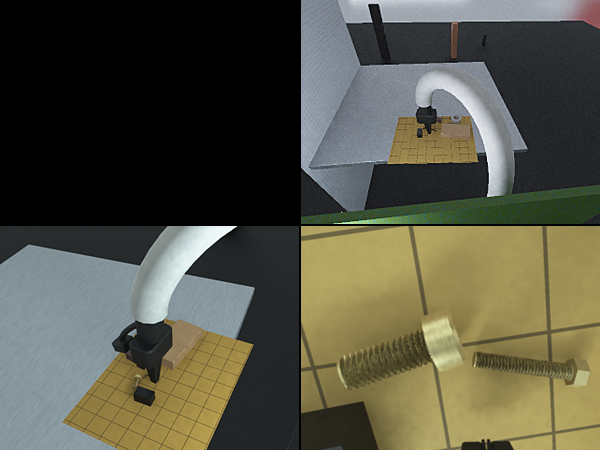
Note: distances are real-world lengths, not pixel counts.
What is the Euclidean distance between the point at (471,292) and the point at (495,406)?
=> 45 mm
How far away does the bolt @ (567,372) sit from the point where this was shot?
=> 101 mm
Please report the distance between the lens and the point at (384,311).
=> 100 mm
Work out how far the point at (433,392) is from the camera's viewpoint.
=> 109 mm
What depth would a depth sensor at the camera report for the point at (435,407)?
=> 111 mm
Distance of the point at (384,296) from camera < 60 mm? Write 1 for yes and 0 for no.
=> 0
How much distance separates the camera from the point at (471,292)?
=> 100 mm
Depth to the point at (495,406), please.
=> 112 mm
